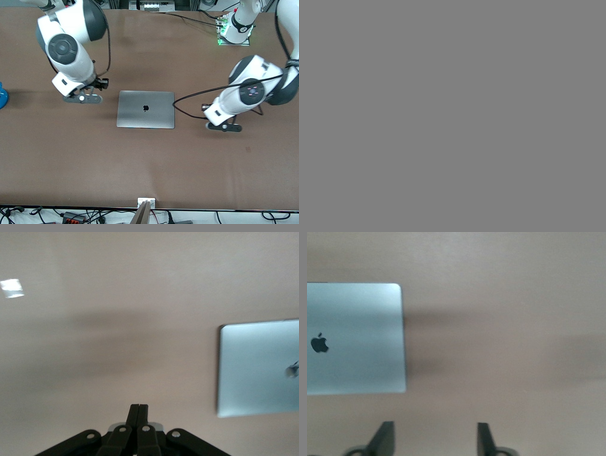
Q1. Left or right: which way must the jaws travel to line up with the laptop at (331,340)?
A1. left

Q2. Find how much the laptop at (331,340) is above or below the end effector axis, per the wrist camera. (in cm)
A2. up 4.7 centimetres

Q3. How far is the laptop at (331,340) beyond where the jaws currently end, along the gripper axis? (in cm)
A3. 26.9 centimetres

